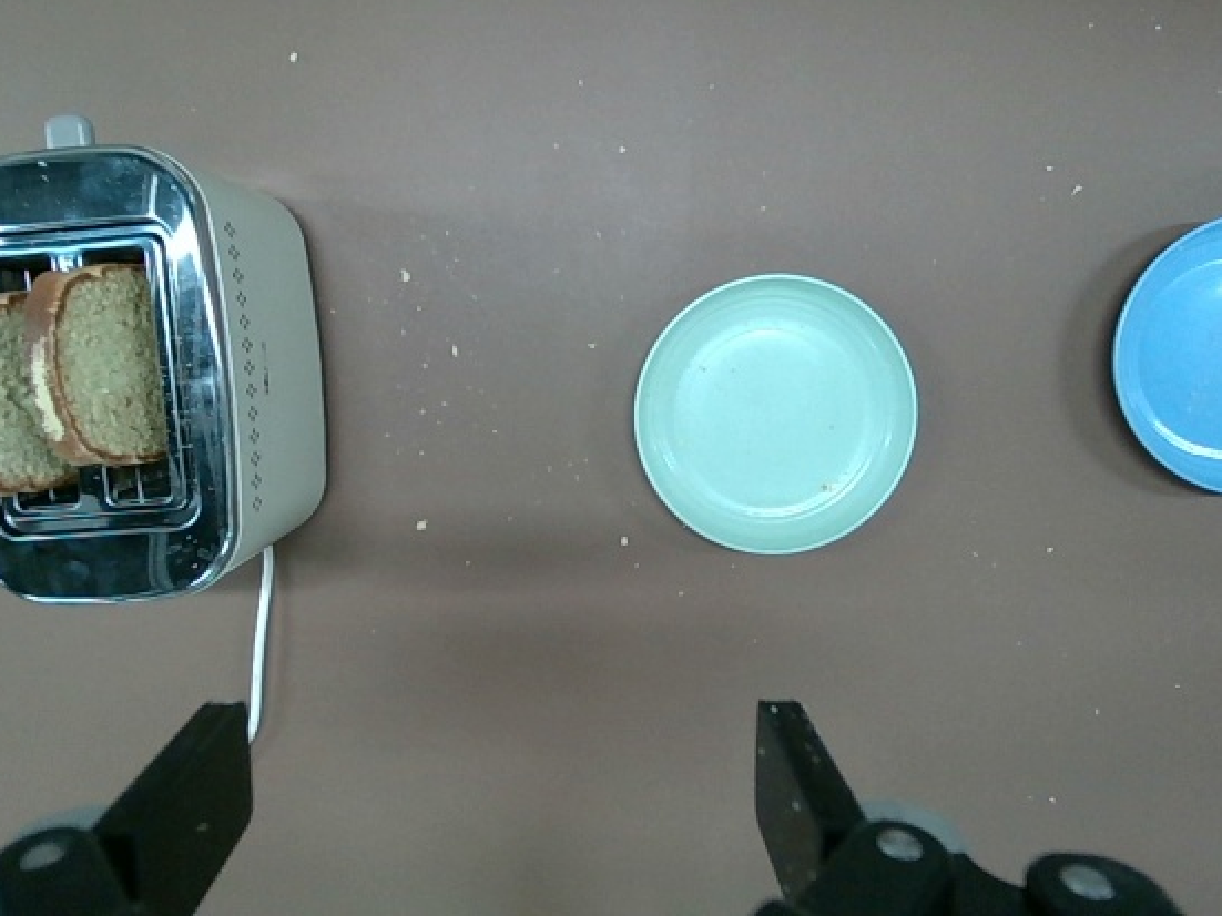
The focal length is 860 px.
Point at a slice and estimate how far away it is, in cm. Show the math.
Position in the image: (92, 338)
Edge pixels: (82, 269), (104, 463)
Span in pixels = √((104 - 82)² + (463 - 269)²) = 195 px
Physical span ≈ 10.0 cm
Distance = focal length × physical span / span in pixels = 860 × 10.0 / 195 = 44.1 cm
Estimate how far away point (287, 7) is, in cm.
62.2
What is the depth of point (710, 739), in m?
0.649
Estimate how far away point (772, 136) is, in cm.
61.6
